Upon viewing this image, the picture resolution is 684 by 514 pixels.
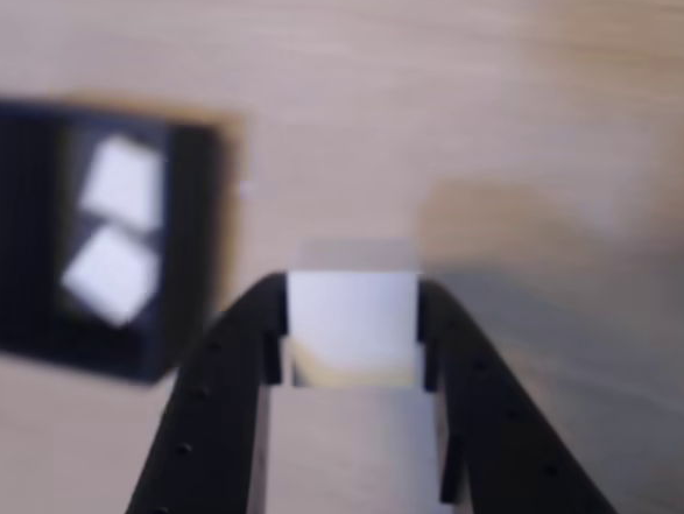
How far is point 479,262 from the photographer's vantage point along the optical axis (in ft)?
0.598

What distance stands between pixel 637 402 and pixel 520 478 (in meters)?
0.150

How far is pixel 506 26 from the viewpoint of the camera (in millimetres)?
176

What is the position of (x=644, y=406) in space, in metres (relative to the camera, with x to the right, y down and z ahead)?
(0.133, 0.065, 0.174)

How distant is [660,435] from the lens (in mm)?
173

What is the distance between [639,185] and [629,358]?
2.96 inches

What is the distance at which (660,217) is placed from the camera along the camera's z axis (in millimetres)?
171

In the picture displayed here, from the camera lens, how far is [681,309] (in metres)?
0.172

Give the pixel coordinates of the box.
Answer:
(25, 314)

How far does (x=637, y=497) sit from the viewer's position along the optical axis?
17.4cm

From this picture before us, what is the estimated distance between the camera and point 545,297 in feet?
0.588

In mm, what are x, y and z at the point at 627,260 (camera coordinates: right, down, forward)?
(124, 2, 174)

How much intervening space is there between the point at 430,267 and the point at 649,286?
0.308ft

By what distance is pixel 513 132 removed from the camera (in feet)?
0.591

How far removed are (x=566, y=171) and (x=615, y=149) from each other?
22 millimetres
